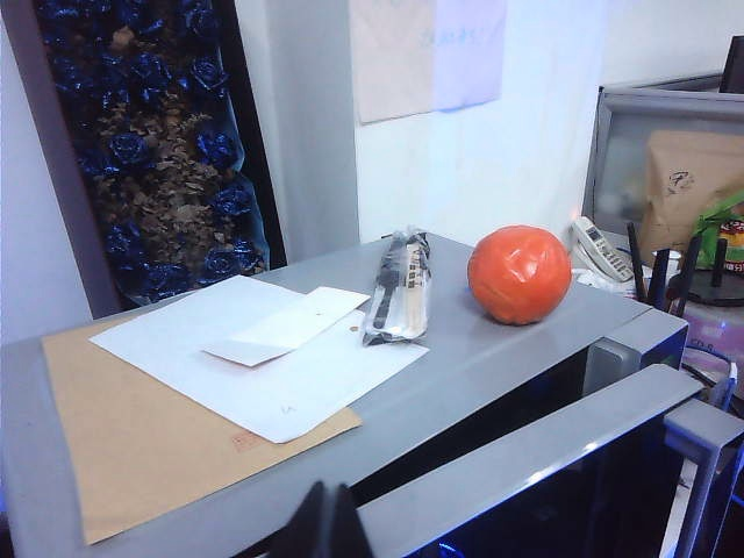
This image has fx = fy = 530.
If the orange located at (520, 272) were knocked directly away from the wrapped packet located at (399, 285), would it slide toward the left or right edge of the picture?
right

Turn this picture upside down. Is the orange located at (520, 272) then on the right or left of the wrapped packet located at (399, 285)?
left

